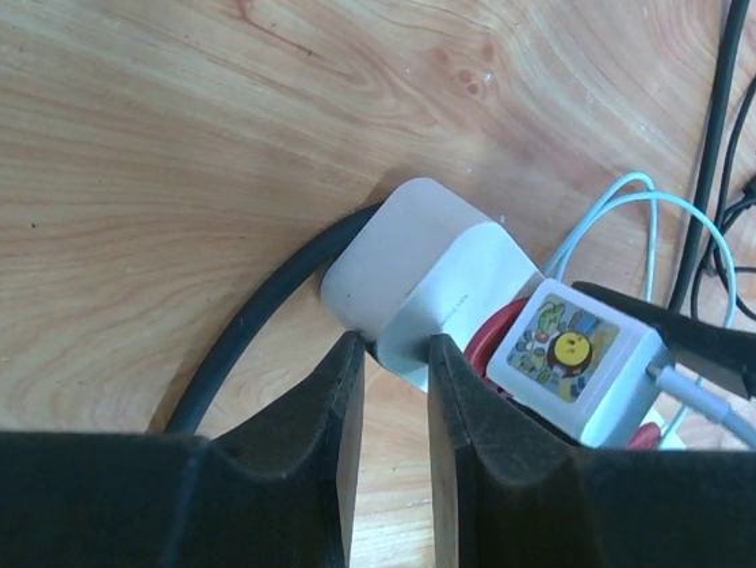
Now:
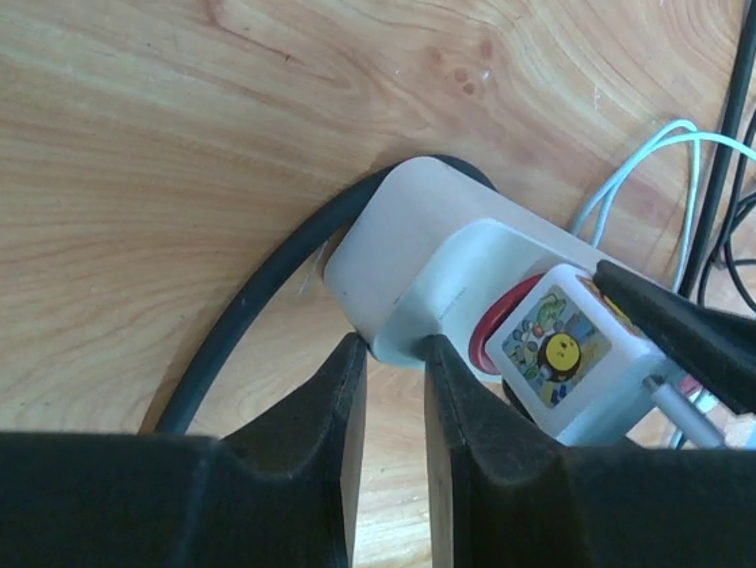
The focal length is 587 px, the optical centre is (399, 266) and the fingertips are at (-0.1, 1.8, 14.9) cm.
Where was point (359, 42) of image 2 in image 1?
[373, 41]
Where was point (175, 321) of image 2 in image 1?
[202, 305]
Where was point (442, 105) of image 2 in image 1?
[449, 103]
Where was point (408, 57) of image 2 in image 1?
[417, 57]
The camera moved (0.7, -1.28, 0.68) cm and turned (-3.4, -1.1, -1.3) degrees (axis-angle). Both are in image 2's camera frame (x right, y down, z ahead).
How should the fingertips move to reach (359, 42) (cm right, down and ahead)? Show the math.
Match in image 1: (373, 41)
Lens distortion: small
Corrected for the turn = (373, 41) rotated by (3.4, 1.1, 1.3) degrees = (389, 0)
Shift in y = 0 − 42 = -42 px
Pixels from centre = 0 − 266 = -266 px
Depth = (focal length × move down − pixels from centre × move ahead) ÷ shift = (587 × (-1.28) − (-266) × 0.68) ÷ (-42) = (-751.36 − (-180.88)) ÷ (-42) = -570.48 ÷ (-42) = 13.6 cm
Right of the camera = (x − centre x) × depth ÷ focal length = (359 − 399) × 13.6 ÷ 587 = -0.9 cm
Down from the camera = (y − centre y) × depth ÷ focal length = (42 − 266) × 13.6 ÷ 587 = -5.2 cm
Offset = (right, down, depth) − fingertips = (-0.9, -5.2, 13.6) − (-0.1, 1.8, 14.9) = (-0.8, -7.0, -1.3) cm
Is that point where the fingertips would close? no
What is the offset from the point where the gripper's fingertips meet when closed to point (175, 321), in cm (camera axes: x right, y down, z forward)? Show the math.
Match in image 1: (202, 305)
Lens distortion: small
Corrected for the turn = (202, 305) rotated by (3.4, 1.1, 1.3) degrees = (214, 266)
Shift in y = 266 − 321 = -55 px
Pixels from centre = 266 − 266 = 0 px
Depth = (focal length × move down − pixels from centre × move ahead) ÷ shift = (587 × (-1.28) − 0 × 0.68) ÷ (-55) = (-751.36 − 0) ÷ (-55) = -751.36 ÷ (-55) = 13.7 cm
Right of the camera = (x − centre x) × depth ÷ focal length = (175 − 399) × 13.7 ÷ 587 = -5.2 cm
Down from the camera = (y − centre y) × depth ÷ focal length = (321 − 266) × 13.7 ÷ 587 = 1.3 cm
Offset = (right, down, depth) − fingertips = (-5.2, 1.3, 13.7) − (-0.1, 1.8, 14.9) = (-5.1, -0.5, -1.2) cm
Is that point where the fingertips would close? no
